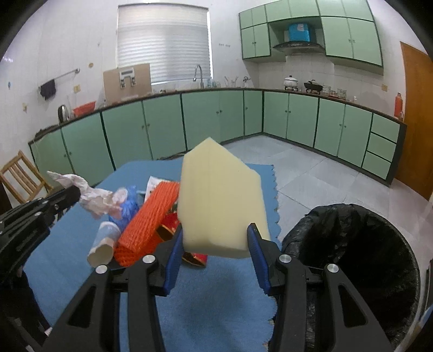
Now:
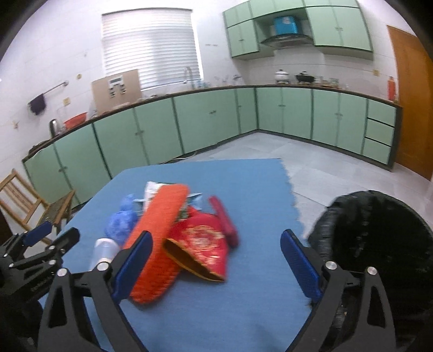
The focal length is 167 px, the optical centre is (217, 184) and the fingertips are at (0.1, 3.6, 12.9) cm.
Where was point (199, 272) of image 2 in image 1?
[184, 257]
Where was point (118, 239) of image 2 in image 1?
[120, 223]
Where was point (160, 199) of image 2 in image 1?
[158, 193]
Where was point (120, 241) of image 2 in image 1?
[121, 225]
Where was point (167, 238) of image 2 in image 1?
[161, 225]
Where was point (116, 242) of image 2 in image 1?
[118, 226]
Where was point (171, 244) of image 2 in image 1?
[164, 231]
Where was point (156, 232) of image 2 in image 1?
[152, 220]
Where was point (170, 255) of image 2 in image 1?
[161, 239]
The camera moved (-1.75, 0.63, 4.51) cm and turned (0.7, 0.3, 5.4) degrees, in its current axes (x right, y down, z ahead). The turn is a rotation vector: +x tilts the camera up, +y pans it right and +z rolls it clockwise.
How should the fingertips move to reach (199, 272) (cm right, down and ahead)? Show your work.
In image 1: (184, 257)
Lens distortion: too large to triangulate
Estimated depth ≈ 18.5 cm
Right of the camera ≈ -2.2 cm
Down from the camera ≈ 11.0 cm
From the fingertips = (right, down, depth) − fingertips = (-2.2, 11.0, 18.5) − (0.1, 3.6, 12.9) = (-2.3, 7.4, 5.6) cm
Between the fingers? no
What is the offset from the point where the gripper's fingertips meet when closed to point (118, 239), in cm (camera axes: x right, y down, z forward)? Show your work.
In image 1: (120, 223)
Lens distortion: too large to triangulate
Estimated depth ≈ 21.3 cm
Right of the camera ≈ -15.0 cm
Down from the camera ≈ 8.4 cm
From the fingertips = (right, down, depth) − fingertips = (-15.0, 8.4, 21.3) − (0.1, 3.6, 12.9) = (-15.1, 4.8, 8.4) cm
Between the fingers? no
